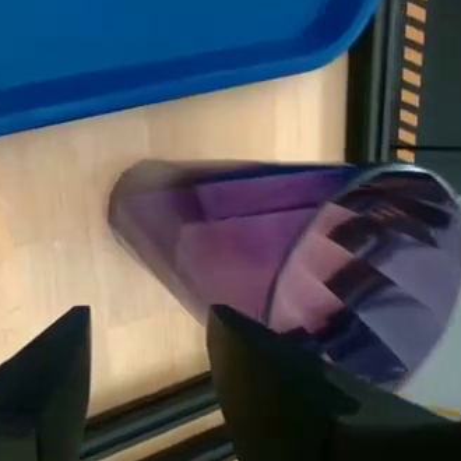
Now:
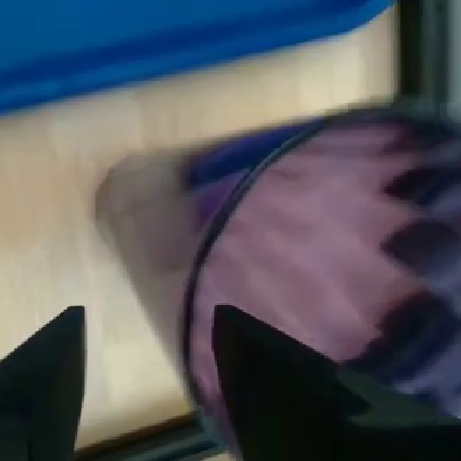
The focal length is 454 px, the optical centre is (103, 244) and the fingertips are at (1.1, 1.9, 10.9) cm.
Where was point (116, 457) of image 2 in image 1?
[119, 424]
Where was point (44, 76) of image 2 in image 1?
[68, 95]
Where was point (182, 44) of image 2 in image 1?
[188, 73]
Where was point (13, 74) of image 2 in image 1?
[45, 91]
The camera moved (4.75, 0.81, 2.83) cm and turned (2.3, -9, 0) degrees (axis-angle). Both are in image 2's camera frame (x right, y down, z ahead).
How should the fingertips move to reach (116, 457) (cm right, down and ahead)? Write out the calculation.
In image 1: (119, 424)
Lens distortion: small
Corrected for the turn = (119, 424) rotated by (-2.3, 9, 0) degrees = (192, 449)
Shift in x = 192 - 116 = 76 px
Pixels from centre = 192 - 103 = 89 px
Depth = (focal length × move right - pixels from centre × move ahead) / shift = (454 × 4.75 - 89 × 2.83) / 76 = (2156.5 - 251.87) / 76 = 1904.63 / 76 = 25.1 cm
Right of the camera = (x - centre x) × depth / focal length = (116 - 103) × 25.1 / 454 = 0.7 cm
Down from the camera = (y - centre y) × depth / focal length = (457 - 244) × 25.1 / 454 = 11.8 cm
Offset = (right, down, depth) - fingertips = (0.7, 11.8, 25.1) - (1.1, 1.9, 10.9) = (-0.4, 9.9, 14.2) cm
Would closing now pinch that exact spot? no
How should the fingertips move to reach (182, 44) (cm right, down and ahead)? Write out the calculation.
In image 1: (188, 73)
Lens distortion: small
Corrected for the turn = (188, 73) rotated by (-2.3, 9, 0) degrees = (263, 87)
Shift in x = 263 - 182 = 81 px
Pixels from centre = 263 - 103 = 160 px
Depth = (focal length × move right - pixels from centre × move ahead) / shift = (454 × 4.75 - 160 × 2.83) / 81 = (2156.5 - 452.8) / 81 = 1703.7 / 81 = 21.0 cm
Right of the camera = (x - centre x) × depth / focal length = (182 - 103) × 21.0 / 454 = 3.7 cm
Down from the camera = (y - centre y) × depth / focal length = (44 - 244) × 21.0 / 454 = -9.3 cm
Offset = (right, down, depth) - fingertips = (3.7, -9.3, 21.0) - (1.1, 1.9, 10.9) = (2.6, -11.2, 10.1) cm
Would closing now pinch that exact spot? no
